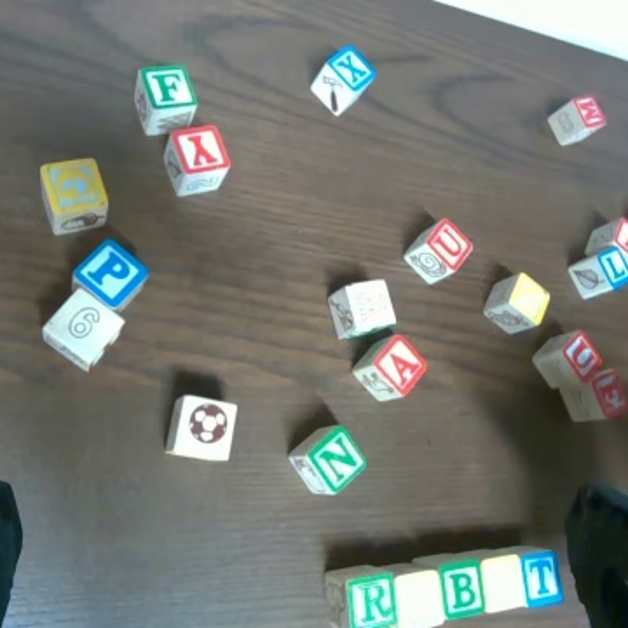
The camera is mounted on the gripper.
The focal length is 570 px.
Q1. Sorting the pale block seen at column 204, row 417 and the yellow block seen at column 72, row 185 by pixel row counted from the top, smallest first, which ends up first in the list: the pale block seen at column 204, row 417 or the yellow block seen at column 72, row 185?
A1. the yellow block

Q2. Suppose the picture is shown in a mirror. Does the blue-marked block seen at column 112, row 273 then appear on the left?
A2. no

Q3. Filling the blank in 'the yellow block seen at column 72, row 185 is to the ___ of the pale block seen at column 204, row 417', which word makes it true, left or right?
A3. left

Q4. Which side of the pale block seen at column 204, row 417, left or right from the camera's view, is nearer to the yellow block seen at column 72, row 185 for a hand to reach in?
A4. left

